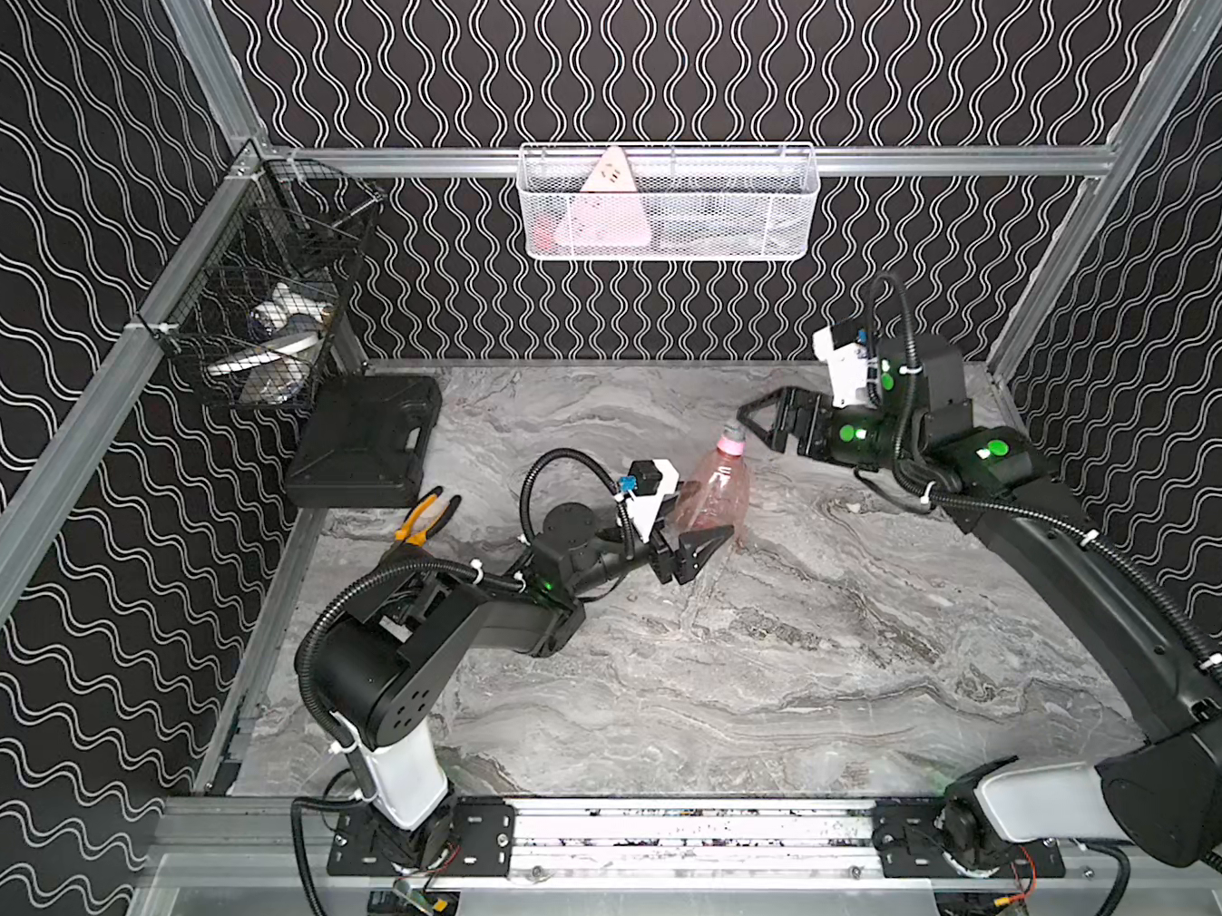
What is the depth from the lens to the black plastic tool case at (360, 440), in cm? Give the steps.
Edges: (296, 440), (424, 440)
True size ≈ 19.1 cm
Size in pixels = 424 − 296 = 128 px
Focal length ≈ 680 px
Distance from the camera = focal length × true size ÷ size in pixels = 680 × 19.1 ÷ 128 = 101.5 cm
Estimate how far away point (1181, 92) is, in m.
0.858
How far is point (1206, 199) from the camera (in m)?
0.808
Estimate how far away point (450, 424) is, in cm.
114.9
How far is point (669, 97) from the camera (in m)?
0.918
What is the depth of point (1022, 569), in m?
0.512
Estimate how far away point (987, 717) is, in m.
0.847
